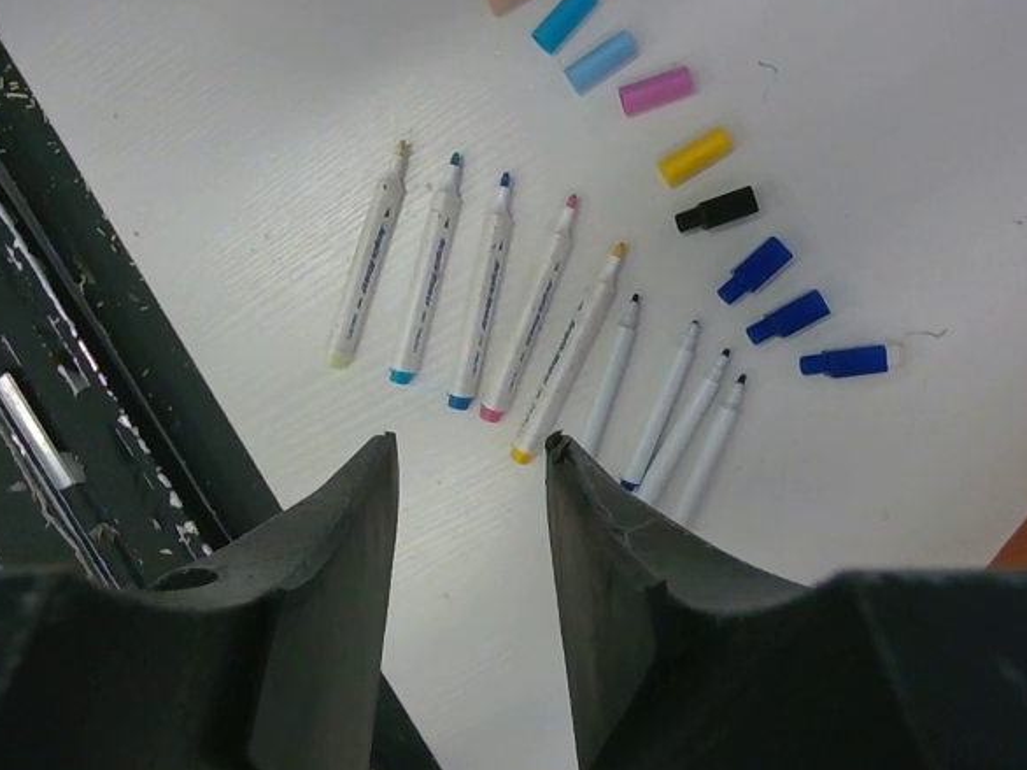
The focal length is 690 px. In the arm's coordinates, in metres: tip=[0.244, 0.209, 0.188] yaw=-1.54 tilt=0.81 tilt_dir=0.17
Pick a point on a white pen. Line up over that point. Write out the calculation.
White pen: at (435, 249)
Going straight down, the gripper lands at: (527, 370)
Gap right in the image ≈ -0.043 m
Gap up in the image ≈ 0.056 m
Image right, in the arm's axes = (cos(yaw), sin(yaw)) = (cos(-1.54), sin(-1.54)) = (0.031, -1.000)
Image up, in the arm's axes = (-sin(yaw), cos(yaw)) = (1.000, 0.031)
Move = gap right * image right + gap up * image up = -0.043 * (0.031, -1.000) + 0.056 * (1.000, 0.031) = (0.055, 0.045) m
Target = tip + move = (0.244, 0.209) + (0.055, 0.045) = (0.299, 0.254) m
Distance to move = sqrt(0.055^2 + 0.045^2) = 0.071 m
Lined up to begin with (within 0.02 m)? 0.071 >= 0.02, so no
